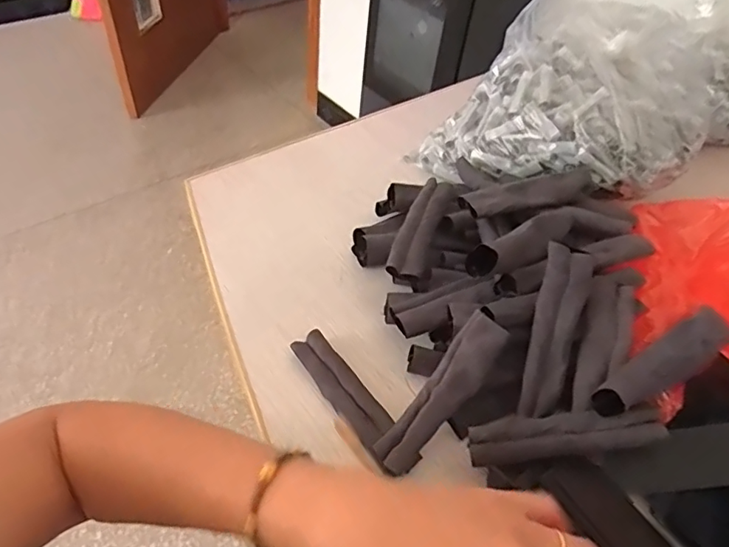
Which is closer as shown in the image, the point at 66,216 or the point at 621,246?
the point at 621,246

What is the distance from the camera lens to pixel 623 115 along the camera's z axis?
22.64 inches

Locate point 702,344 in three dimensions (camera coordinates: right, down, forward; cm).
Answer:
(27.0, 5.7, 43.7)

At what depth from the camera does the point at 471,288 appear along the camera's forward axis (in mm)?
502

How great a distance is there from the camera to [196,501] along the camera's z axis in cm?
27.4

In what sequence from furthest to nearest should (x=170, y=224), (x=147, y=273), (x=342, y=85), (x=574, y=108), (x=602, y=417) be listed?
1. (x=342, y=85)
2. (x=170, y=224)
3. (x=147, y=273)
4. (x=574, y=108)
5. (x=602, y=417)

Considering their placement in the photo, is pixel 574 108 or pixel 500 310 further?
pixel 574 108

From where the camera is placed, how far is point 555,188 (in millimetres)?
553

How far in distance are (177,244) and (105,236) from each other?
24.8cm

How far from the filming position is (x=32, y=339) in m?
1.371

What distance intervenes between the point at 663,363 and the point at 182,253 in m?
1.505

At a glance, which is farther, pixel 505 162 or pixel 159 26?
pixel 159 26

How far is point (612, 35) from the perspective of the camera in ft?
2.035

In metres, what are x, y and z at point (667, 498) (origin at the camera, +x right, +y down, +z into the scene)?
(0.236, 0.177, 0.426)

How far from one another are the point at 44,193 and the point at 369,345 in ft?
5.750

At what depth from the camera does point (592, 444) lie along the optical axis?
0.419 meters

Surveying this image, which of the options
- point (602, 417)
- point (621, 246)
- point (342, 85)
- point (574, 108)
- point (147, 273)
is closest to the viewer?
point (602, 417)

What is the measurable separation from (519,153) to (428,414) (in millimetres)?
348

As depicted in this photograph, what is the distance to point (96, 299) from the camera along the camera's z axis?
1.496 m

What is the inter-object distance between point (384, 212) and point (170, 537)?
939mm

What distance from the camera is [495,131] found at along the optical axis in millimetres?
640

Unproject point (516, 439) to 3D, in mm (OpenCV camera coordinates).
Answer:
(117, 129, 413)

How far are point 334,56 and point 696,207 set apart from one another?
72.98 inches
